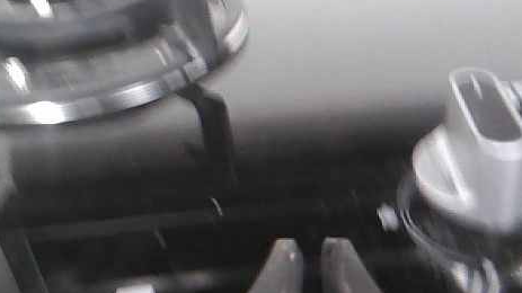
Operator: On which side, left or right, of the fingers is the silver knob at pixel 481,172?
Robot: right
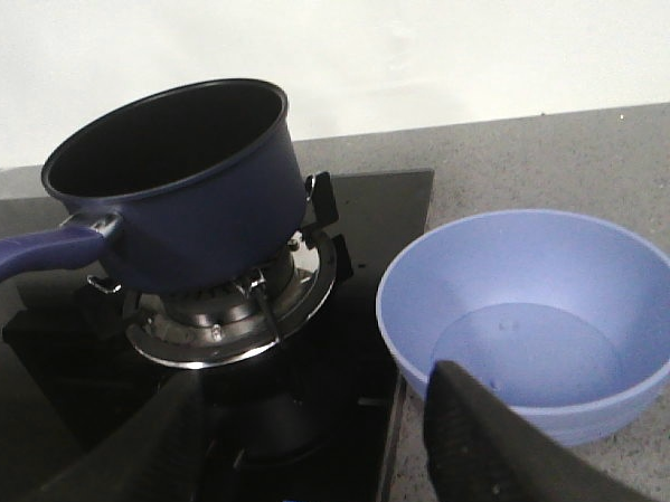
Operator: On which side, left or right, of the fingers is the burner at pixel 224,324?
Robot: left
